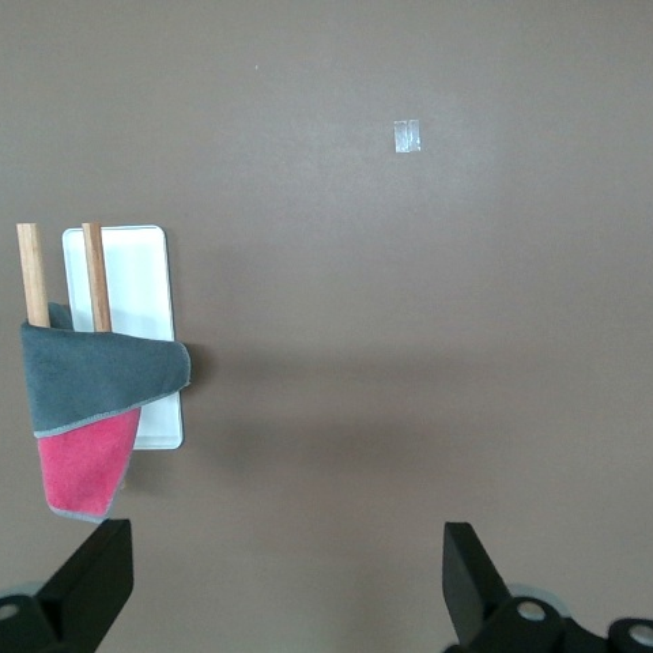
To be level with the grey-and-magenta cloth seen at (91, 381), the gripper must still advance twenty-eight centimetres.
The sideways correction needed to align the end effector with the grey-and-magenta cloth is nineteen centimetres left.
